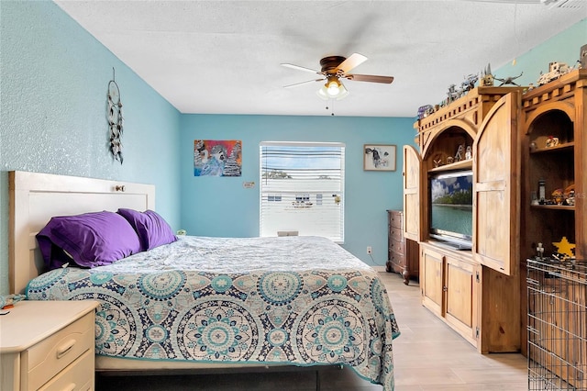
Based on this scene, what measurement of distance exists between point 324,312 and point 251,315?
1.28ft

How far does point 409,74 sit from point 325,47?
109cm

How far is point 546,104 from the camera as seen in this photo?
201 centimetres

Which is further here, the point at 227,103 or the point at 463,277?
the point at 227,103

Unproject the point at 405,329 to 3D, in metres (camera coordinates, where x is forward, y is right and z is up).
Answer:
(2.75, 1.00, -1.19)

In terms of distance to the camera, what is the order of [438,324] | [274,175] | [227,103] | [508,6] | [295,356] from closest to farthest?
[295,356] → [508,6] → [438,324] → [227,103] → [274,175]

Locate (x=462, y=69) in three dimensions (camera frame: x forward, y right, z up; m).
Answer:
(2.97, 1.63, 1.22)

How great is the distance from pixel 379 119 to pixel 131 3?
12.2 ft

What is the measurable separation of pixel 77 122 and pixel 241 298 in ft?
5.64

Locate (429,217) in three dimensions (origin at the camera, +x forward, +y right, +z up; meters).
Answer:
(3.33, 1.47, -0.24)

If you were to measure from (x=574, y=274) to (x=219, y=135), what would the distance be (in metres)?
4.21

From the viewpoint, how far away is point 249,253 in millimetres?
2393

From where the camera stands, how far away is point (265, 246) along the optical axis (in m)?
2.76

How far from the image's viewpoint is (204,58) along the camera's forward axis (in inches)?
108

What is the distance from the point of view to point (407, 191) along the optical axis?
3.61 m

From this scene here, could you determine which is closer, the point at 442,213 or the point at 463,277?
the point at 463,277

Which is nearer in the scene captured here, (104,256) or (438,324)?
(104,256)

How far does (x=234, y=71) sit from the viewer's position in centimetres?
302

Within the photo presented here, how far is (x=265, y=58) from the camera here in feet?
8.94

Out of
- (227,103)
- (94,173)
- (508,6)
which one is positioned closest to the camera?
(508,6)

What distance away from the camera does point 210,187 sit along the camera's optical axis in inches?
184

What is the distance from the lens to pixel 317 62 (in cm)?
281

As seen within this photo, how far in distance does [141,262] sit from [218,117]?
3.14m
